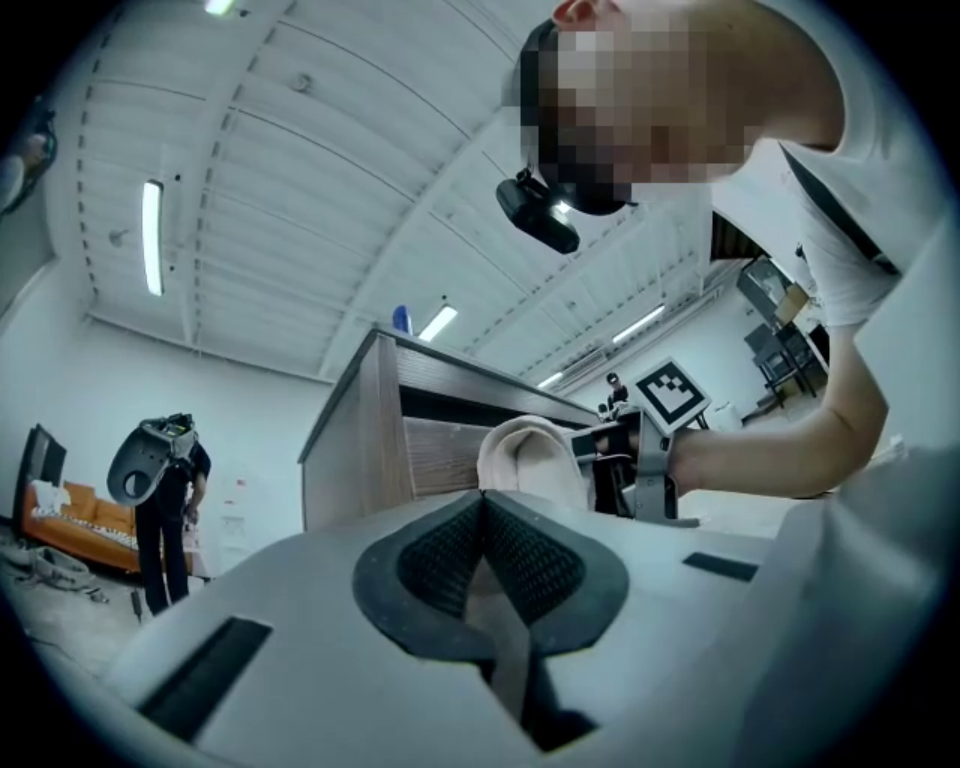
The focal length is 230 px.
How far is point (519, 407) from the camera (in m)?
0.349
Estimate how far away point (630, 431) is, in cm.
18.7
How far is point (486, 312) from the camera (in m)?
3.267
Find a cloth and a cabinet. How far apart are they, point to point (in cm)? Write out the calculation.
Cloth: pixel (528, 456), depth ≈ 20.4 cm
Cabinet: pixel (359, 435), depth ≈ 20.0 cm
Difference across the image ≈ 16.3 cm
Depth difference = 20.4 - 20.0 = 0.4 cm
Total distance = √(difference across the image² + depth difference²) = √(16.3² + 0.4²) = 16.3 cm
